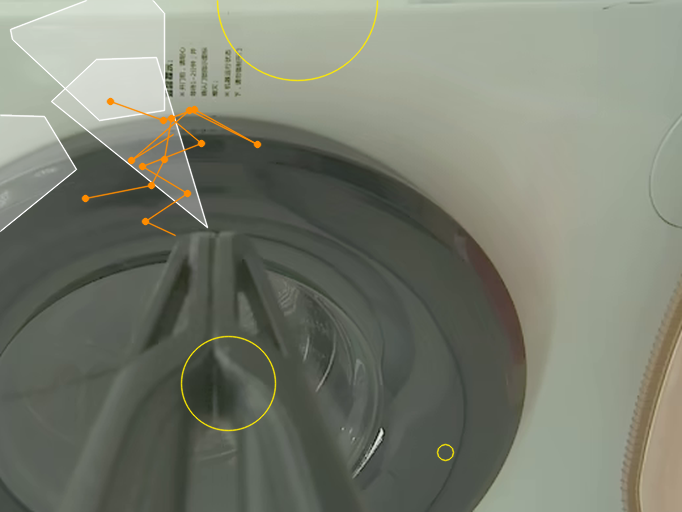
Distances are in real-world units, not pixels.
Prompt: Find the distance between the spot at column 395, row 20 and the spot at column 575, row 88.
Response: 13.5 centimetres

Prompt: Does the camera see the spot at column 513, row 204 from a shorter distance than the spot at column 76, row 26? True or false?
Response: false

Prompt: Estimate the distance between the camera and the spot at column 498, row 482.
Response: 60.0 centimetres

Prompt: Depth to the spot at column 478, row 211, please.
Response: 47.3 centimetres

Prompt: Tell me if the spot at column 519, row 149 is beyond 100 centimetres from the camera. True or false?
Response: false

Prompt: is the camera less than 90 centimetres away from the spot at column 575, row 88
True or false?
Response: true

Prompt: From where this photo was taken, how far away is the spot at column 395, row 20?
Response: 40.2 centimetres

